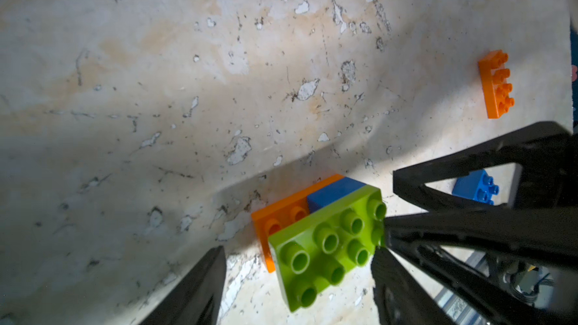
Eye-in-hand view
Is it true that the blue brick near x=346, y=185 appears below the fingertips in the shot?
no
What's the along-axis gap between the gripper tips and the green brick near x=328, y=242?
0.8cm
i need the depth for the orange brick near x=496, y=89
23.9cm
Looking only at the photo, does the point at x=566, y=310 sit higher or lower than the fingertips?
lower
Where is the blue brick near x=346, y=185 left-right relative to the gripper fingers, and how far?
2.6cm to the right
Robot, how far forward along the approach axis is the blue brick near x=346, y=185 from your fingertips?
4.0cm
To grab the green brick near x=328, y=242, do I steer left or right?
right
